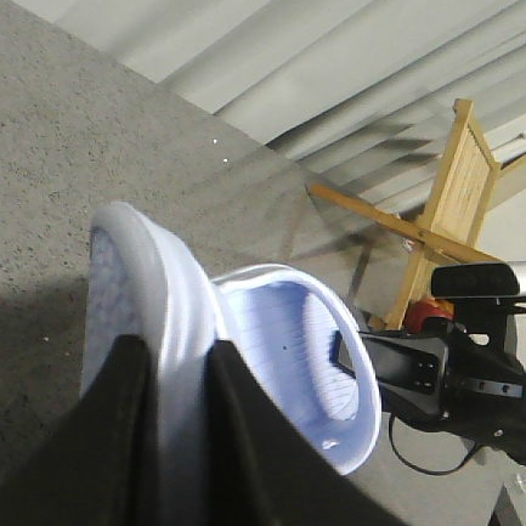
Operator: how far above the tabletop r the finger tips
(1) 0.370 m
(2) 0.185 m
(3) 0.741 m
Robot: 2
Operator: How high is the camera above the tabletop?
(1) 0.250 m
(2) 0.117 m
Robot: 1
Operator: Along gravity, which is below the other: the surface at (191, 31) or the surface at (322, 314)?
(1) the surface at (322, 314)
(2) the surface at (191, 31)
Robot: 2
